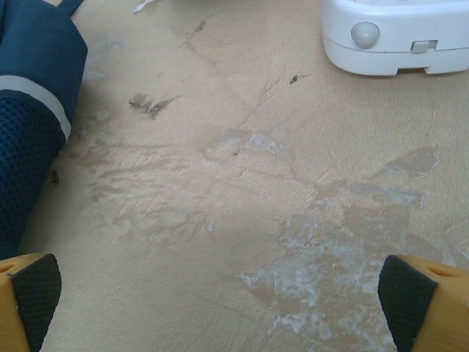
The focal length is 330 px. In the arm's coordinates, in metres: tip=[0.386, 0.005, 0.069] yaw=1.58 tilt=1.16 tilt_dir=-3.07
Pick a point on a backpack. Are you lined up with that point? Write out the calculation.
Backpack: at (19, 47)
Where the gripper would land if lowered straight down: (240, 318)
Gap right in the picture ≈ -0.107 m
Gap up in the picture ≈ 0.121 m
Picture right, in the arm's axes = (cos(yaw), sin(yaw)) = (cos(1.58), sin(1.58)) = (-0.009, 1.000)
Picture up, in the arm's axes = (-sin(yaw), cos(yaw)) = (-1.000, -0.009)
Move = gap right × picture right + gap up × picture up = -0.107 × (-0.009, 1.000) + 0.121 × (-1.000, -0.009) = (-0.120, -0.108) m
Goal = tip + move = (0.386, 0.005) + (-0.120, -0.108) = (0.266, -0.103) m
Length of the move = √((-0.120)² + (-0.108)²) = 0.161 m
Lined up (within 0.02 m)? 0.161 ≥ 0.02, so no
